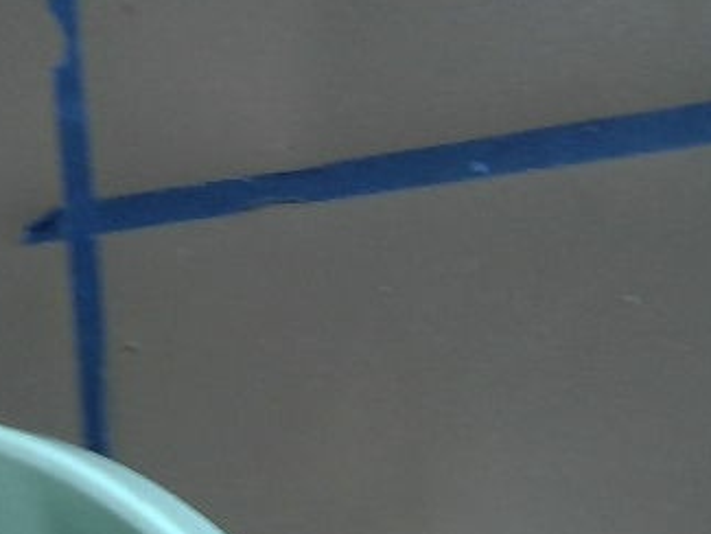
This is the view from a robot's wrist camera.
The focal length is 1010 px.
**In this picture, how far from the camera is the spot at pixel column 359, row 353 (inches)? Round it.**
approx. 11 in

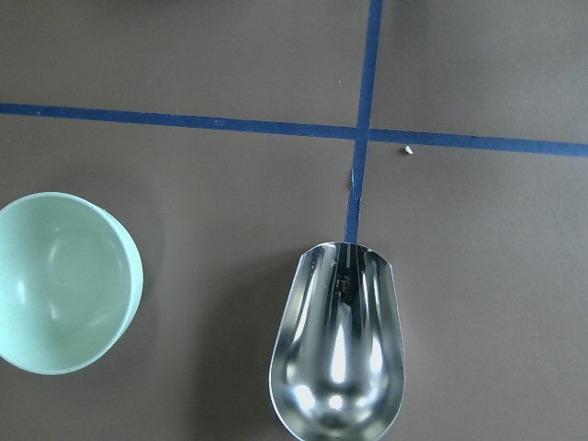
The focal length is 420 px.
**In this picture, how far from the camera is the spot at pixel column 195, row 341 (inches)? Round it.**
approx. 14 in

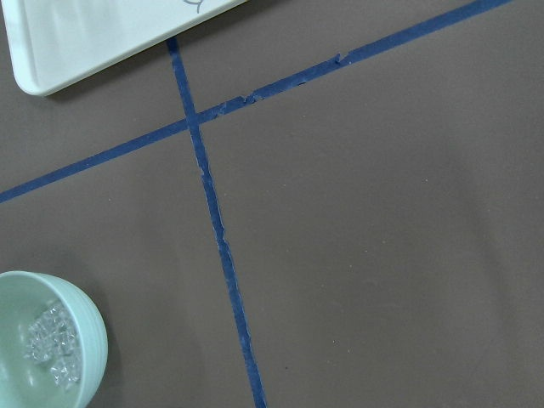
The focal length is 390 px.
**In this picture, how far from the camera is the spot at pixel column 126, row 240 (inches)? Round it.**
approx. 14 in

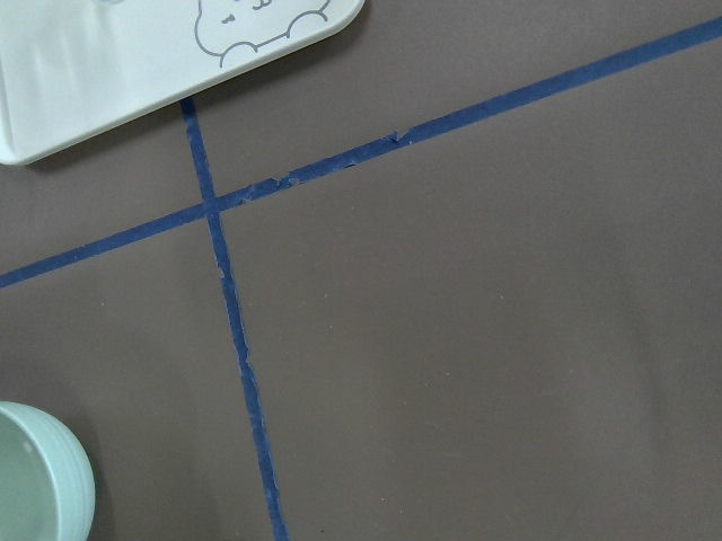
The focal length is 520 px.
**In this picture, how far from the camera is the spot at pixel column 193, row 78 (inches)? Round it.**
approx. 14 in

